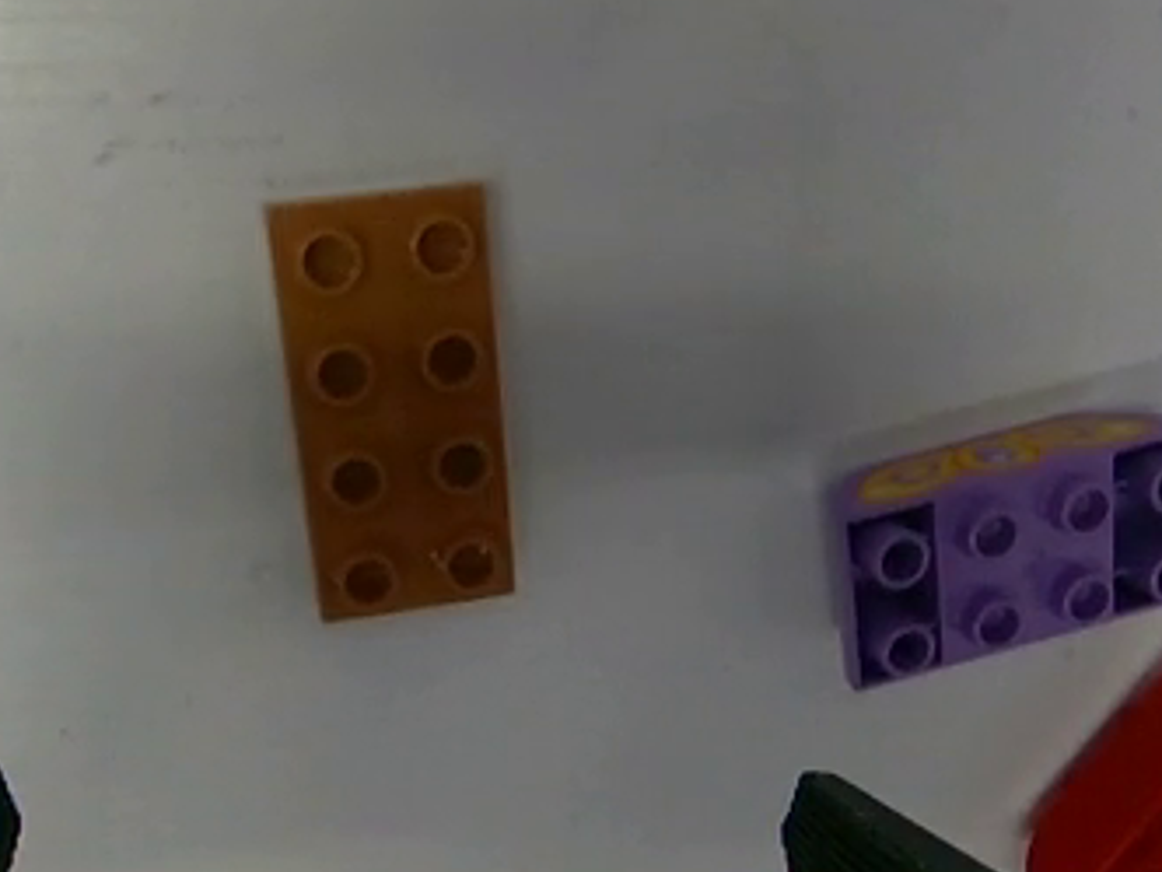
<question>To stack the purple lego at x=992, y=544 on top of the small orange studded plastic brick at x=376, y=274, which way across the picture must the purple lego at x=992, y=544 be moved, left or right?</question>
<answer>Left.</answer>
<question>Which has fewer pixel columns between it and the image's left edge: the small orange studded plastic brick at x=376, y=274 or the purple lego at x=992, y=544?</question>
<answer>The small orange studded plastic brick.</answer>
